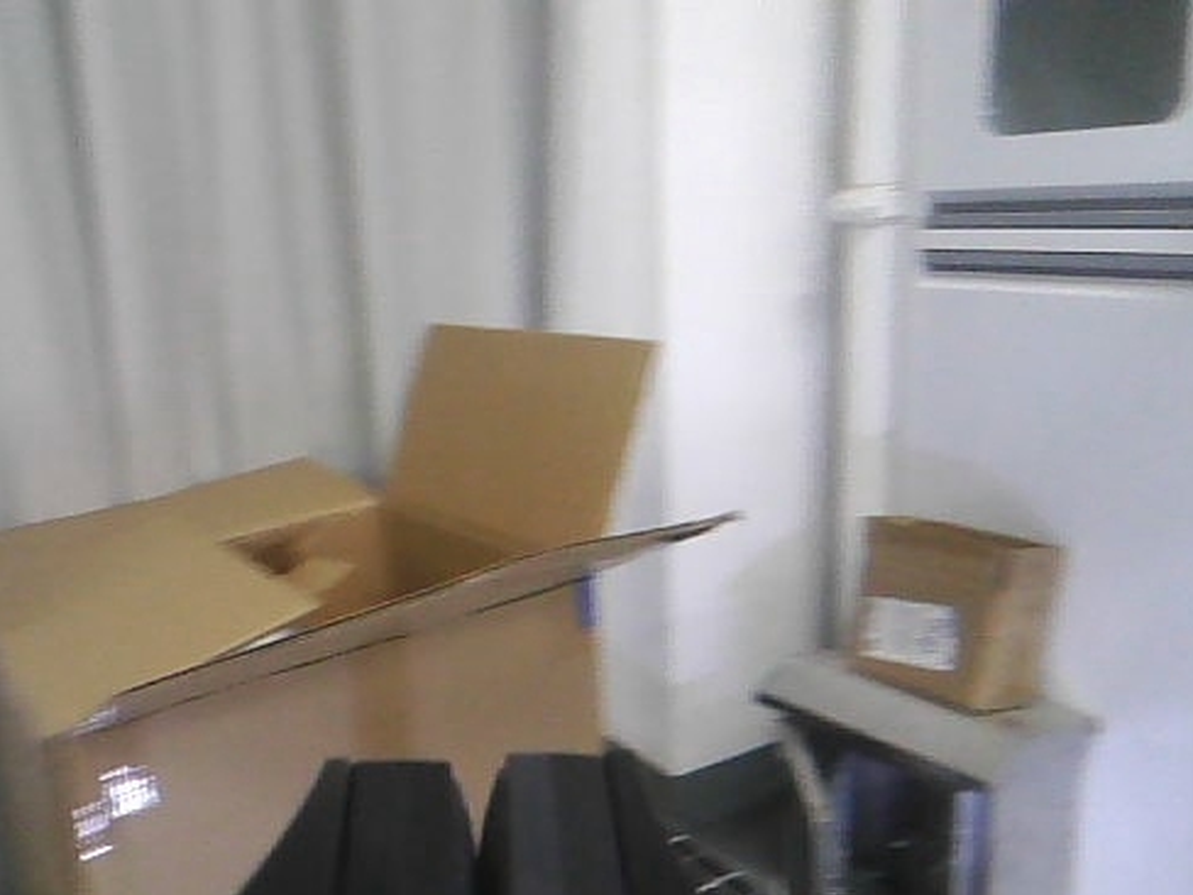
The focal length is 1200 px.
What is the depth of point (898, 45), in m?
1.49
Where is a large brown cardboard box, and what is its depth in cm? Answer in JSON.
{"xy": [957, 597], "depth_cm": 141.6}
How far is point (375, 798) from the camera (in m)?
0.10
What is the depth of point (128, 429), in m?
1.50
